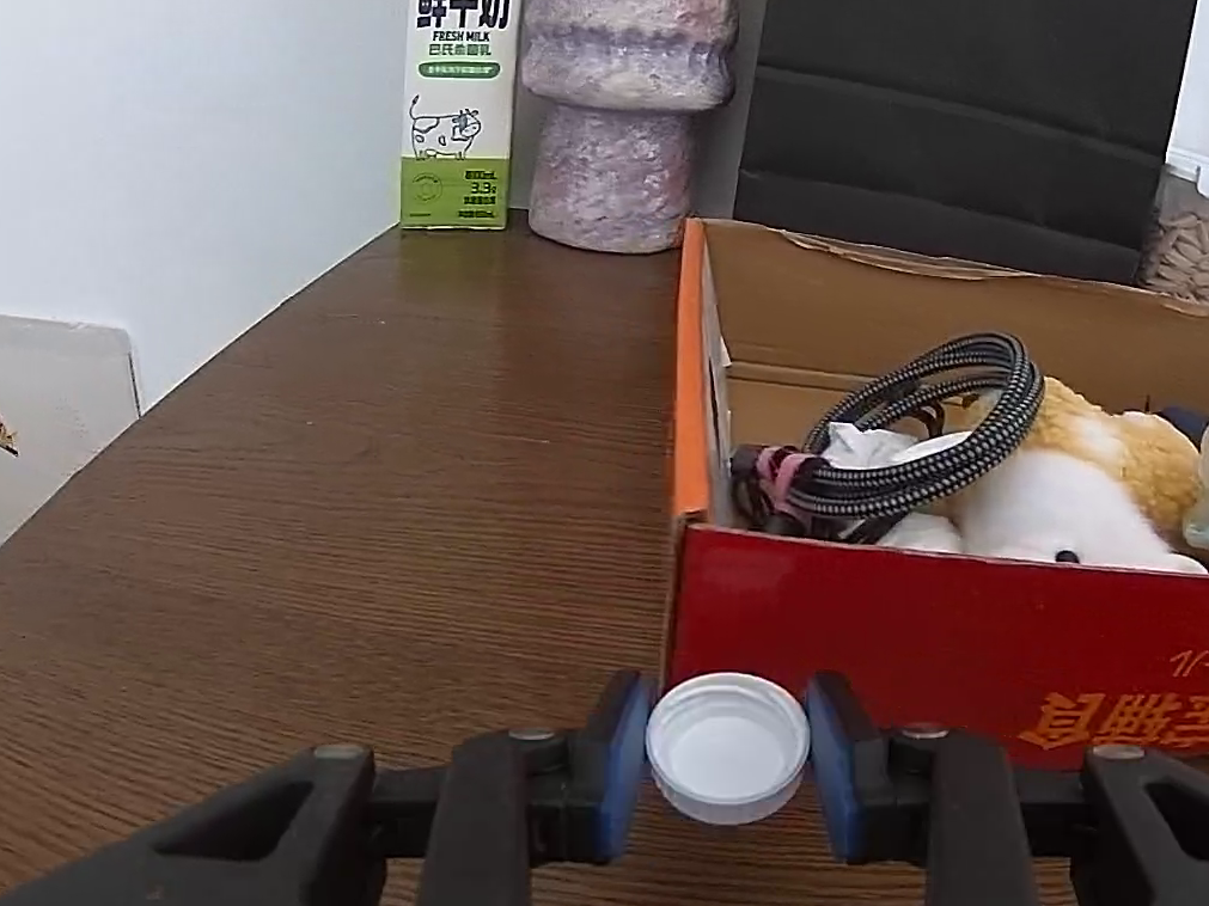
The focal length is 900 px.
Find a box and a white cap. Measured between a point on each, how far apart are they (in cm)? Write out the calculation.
Box: at (1098, 631), depth ≈ 18.2 cm
White cap: at (727, 765), depth ≈ 12.6 cm
Difference across the image ≈ 8.1 cm
Depth difference = 18.2 - 12.6 = 5.6 cm
Straight-line distance = √(difference across the image² + depth difference²) = √(8.1² + 5.6²) = 9.8 cm
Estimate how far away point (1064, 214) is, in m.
0.502
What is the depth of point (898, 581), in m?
0.171
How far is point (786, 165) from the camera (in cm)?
50.5
